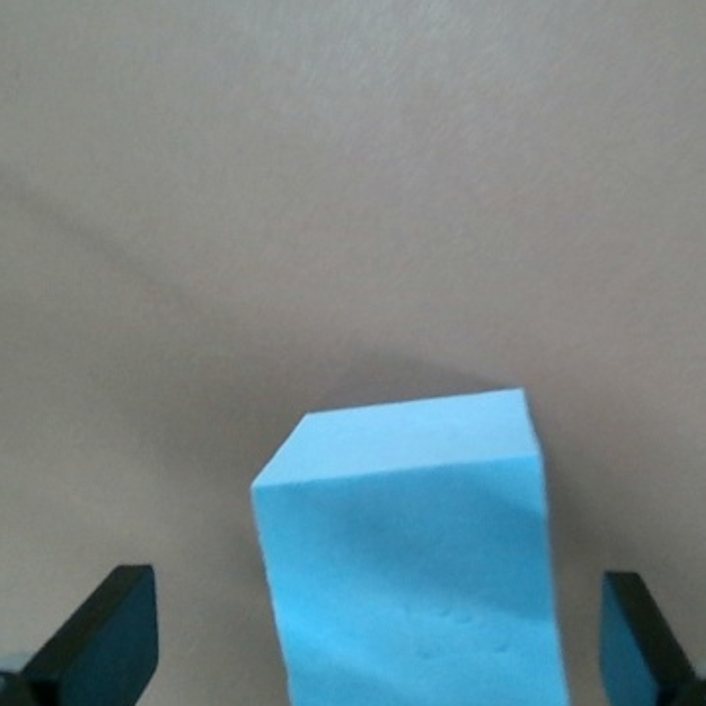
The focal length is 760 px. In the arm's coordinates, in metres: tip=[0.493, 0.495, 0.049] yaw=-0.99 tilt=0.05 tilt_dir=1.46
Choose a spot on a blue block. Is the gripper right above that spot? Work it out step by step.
Blue block: at (415, 566)
Spot straight below the gripper: (385, 585)
Offset right in the image: about 0.006 m
Offset up in the image: about 0.008 m
Image right, in the arm's axes = (cos(yaw), sin(yaw)) = (cos(-0.99), sin(-0.99)) = (0.549, -0.836)
Image up, in the arm's axes = (-sin(yaw), cos(yaw)) = (0.836, 0.549)
Move = offset right * image right + offset up * image up = 0.006 * (0.549, -0.836) + 0.008 * (0.836, 0.549) = (0.010, -0.001) m
Goal = tip + move = (0.493, 0.495) + (0.010, -0.001) = (0.503, 0.494) m
Length of the move = sqrt(0.010^2 + (-0.001)^2) = 0.010 m
Lined up (within 0.02 m)? 0.010 < 0.02, so yes
